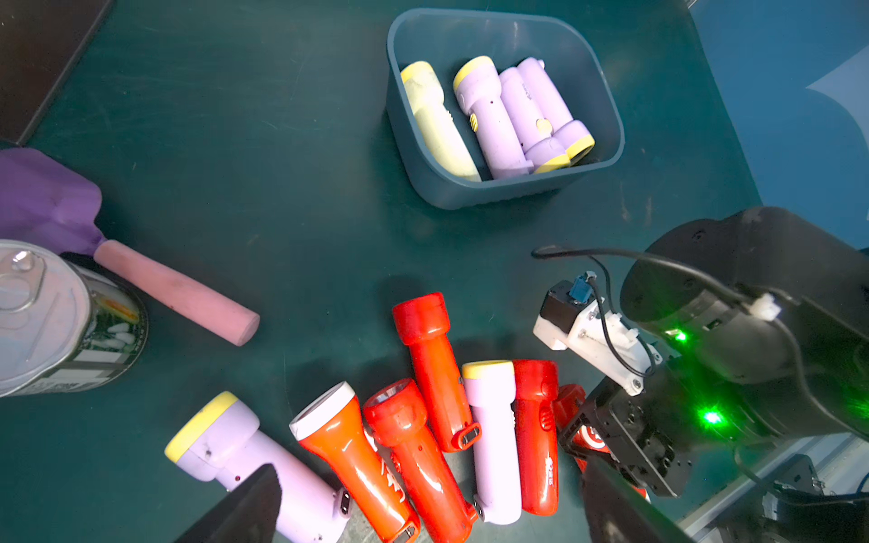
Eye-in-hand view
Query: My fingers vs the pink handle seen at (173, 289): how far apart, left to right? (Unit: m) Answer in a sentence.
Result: Measured left/right from the fingertips, the pink handle seen at (173, 289) sits 0.172 metres left.
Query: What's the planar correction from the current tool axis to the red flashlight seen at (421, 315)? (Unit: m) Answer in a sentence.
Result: The sideways and vertical offset from the gripper's axis to the red flashlight seen at (421, 315) is 0.007 metres left and 0.038 metres down.
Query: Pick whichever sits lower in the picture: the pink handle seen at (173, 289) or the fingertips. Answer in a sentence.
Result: In the picture, the fingertips appear lower than the pink handle seen at (173, 289).
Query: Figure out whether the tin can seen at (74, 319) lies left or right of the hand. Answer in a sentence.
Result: The side of the gripper that the tin can seen at (74, 319) is on is the left.
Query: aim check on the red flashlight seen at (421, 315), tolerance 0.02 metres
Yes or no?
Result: No
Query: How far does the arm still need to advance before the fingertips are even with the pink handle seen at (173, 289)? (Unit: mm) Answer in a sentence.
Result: The gripper's remaining advance to be level with the pink handle seen at (173, 289) is 120 millimetres.
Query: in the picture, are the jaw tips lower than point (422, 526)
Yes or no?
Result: No.
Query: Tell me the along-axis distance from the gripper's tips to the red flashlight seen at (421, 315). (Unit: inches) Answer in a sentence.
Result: The fingertips would draw level with the red flashlight seen at (421, 315) after a forward move of 5.6 inches.
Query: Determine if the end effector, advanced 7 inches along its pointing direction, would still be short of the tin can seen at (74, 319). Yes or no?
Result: No
